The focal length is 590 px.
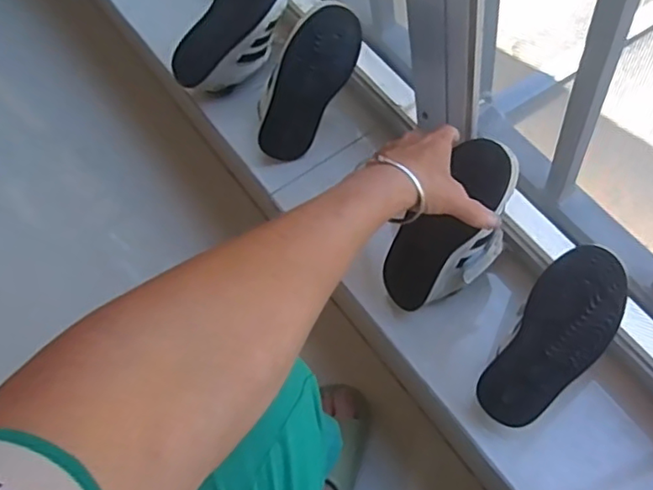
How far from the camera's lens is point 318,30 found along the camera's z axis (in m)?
0.632

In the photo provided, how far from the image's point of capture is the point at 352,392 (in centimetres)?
74.8

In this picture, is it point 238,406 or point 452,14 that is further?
point 452,14

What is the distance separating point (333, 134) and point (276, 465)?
0.464m

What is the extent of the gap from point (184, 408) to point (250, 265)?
0.079 meters

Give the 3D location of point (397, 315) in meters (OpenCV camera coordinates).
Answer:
(0.078, 0.074, 0.608)

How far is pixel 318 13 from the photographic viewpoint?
0.628 meters

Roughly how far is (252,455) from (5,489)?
14.1cm

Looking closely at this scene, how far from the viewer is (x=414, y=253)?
1.870 feet

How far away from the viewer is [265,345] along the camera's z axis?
300 millimetres

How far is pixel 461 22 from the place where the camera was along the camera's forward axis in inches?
17.42

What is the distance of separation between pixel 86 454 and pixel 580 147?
15.72 inches

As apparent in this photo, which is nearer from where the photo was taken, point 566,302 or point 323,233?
point 323,233

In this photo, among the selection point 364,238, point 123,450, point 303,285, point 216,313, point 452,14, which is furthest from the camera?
point 452,14

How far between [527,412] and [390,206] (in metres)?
0.239

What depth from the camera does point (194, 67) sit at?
75.6cm

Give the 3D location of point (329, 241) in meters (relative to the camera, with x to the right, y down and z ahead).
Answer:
(0.004, -0.002, 0.346)

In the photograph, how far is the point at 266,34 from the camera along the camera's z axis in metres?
0.742

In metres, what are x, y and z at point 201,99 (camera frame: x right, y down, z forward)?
(-0.148, -0.181, 0.788)

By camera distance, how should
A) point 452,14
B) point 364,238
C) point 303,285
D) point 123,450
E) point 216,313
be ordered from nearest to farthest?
point 123,450 < point 216,313 < point 303,285 < point 364,238 < point 452,14

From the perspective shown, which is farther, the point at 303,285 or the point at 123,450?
the point at 303,285

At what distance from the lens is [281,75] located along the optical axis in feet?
2.140

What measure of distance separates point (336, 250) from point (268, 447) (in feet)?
0.382
